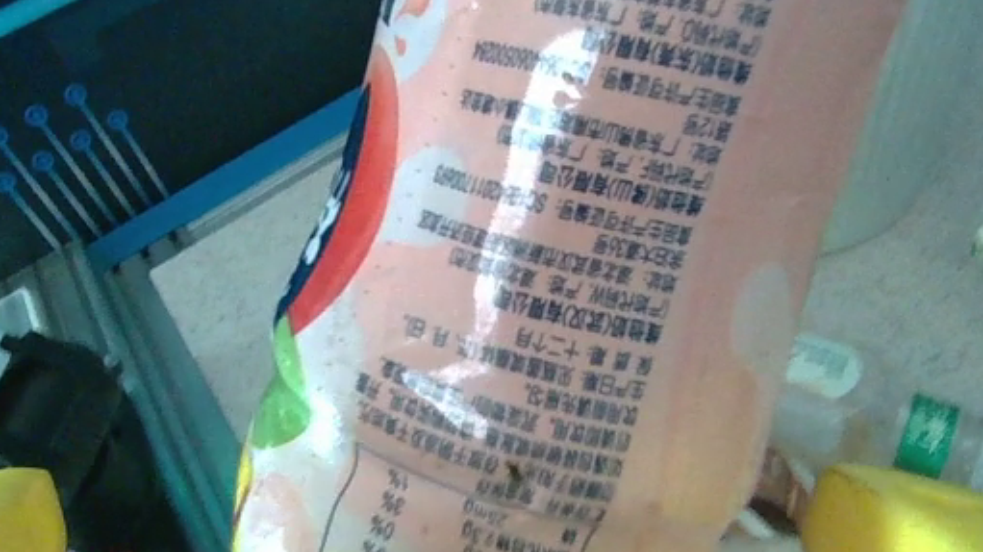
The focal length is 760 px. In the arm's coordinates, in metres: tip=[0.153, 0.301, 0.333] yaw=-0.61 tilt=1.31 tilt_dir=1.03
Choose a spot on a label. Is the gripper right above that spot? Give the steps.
Label: at (928, 435)
Where the gripper would land: (431, 506)
Offset right in the picture ≈ 0.175 m
Offset up in the picture ≈ 0.149 m
Picture right, in the arm's axes = (cos(yaw), sin(yaw)) = (cos(-0.61), sin(-0.61)) = (0.820, -0.573)
Picture up, in the arm's axes = (-sin(yaw), cos(yaw)) = (0.573, 0.820)
Move = offset right × picture right + offset up × picture up = 0.175 × (0.820, -0.573) + 0.149 × (0.573, 0.820) = (0.229, 0.022) m
Target = tip + move = (0.153, 0.301) + (0.229, 0.022) = (0.382, 0.323) m
Distance to move = √(0.229² + 0.022²) = 0.230 m
Lined up (within 0.02 m)? 0.230 ≥ 0.02, so no
